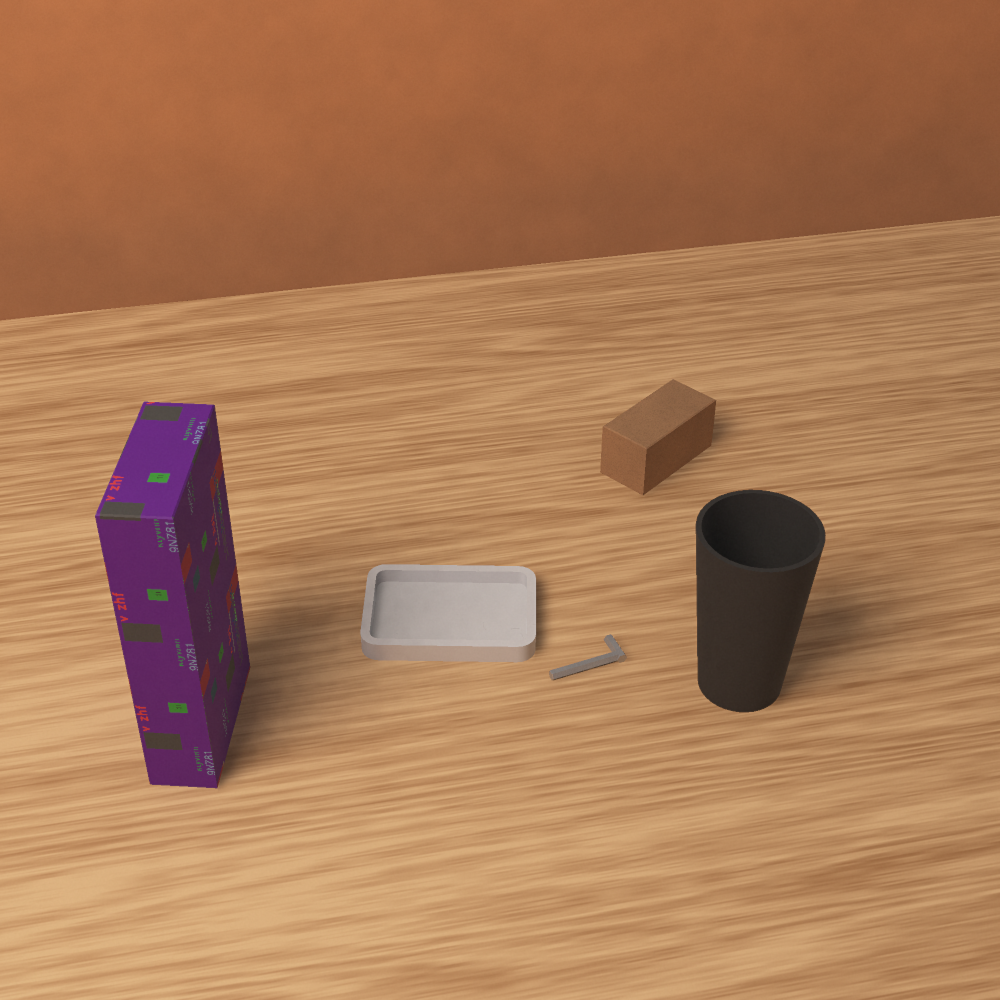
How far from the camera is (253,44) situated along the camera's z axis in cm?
121.8

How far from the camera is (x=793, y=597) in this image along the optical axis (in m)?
0.821

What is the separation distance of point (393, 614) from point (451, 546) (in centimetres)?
7.4

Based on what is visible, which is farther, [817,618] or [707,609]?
[817,618]

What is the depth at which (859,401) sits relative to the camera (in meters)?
1.117

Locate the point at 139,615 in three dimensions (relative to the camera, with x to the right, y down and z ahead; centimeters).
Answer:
(-17.4, 5.6, 75.9)

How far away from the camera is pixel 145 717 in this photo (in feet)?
2.638

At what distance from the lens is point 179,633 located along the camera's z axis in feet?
2.509

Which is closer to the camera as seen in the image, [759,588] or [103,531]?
[103,531]

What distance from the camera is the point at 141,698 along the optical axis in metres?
0.795

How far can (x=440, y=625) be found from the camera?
3.053 ft

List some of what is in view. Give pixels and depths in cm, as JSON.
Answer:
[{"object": "tray", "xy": [449, 613], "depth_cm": 93.9}, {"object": "box", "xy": [176, 591], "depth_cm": 74.7}]

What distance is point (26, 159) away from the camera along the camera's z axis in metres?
1.237

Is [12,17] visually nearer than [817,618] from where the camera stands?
No

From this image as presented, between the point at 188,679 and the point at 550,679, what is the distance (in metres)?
0.218

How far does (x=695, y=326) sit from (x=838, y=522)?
244 mm

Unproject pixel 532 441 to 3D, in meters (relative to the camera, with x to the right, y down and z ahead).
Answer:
(0.022, -0.040, 1.078)

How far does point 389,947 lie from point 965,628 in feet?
1.310
